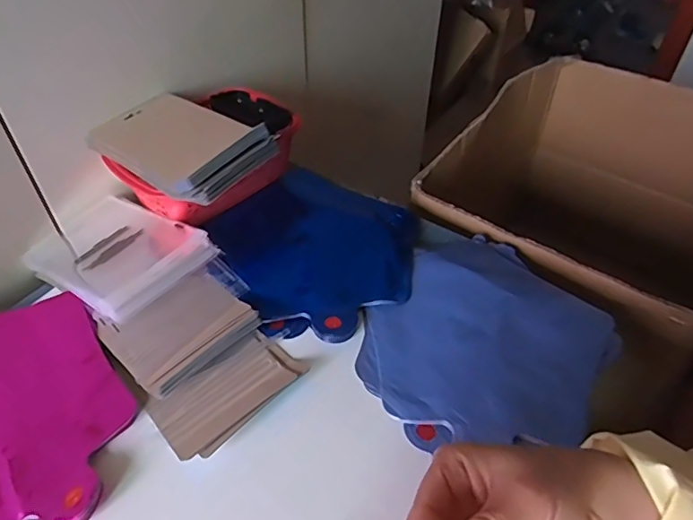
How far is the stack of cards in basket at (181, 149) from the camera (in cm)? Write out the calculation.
Edges: (97, 126), (247, 174)
Real span: about 17.1 cm
Span in the image = sqrt((247 - 97)^2 + (174 - 126)^2) = 157 px
Focal length: about 530 px
Depth = focal length * real span / span in the image = 530 * 17.1 / 157 = 57.7 cm
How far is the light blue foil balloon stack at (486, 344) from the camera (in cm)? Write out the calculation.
Edges: (360, 346), (619, 346)
Real span: about 24.6 cm
Span in the image = 619 - 360 = 259 px
Depth = focal length * real span / span in the image = 530 * 24.6 / 259 = 50.3 cm
